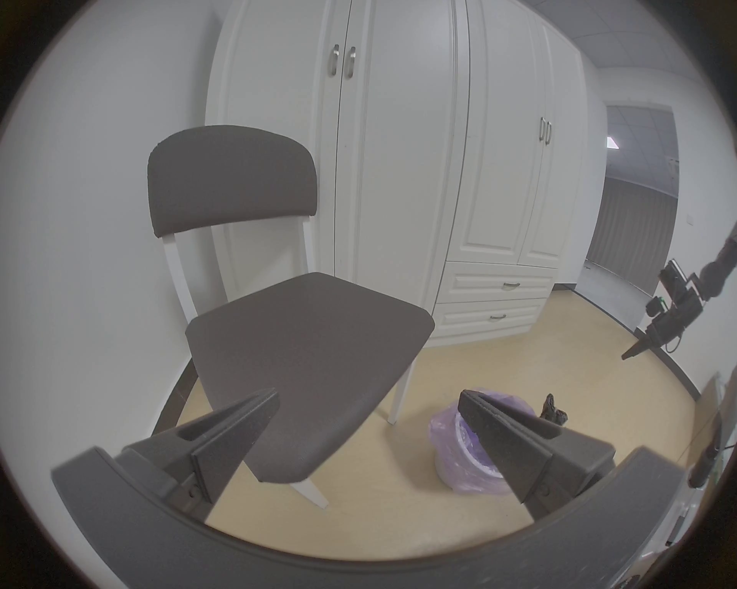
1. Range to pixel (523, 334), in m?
1.031
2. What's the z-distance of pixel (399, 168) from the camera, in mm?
525
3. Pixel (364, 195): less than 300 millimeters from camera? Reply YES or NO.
NO.
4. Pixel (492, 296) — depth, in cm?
82.4
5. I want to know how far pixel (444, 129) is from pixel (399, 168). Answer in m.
0.202
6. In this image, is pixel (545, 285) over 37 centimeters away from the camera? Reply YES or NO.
YES.
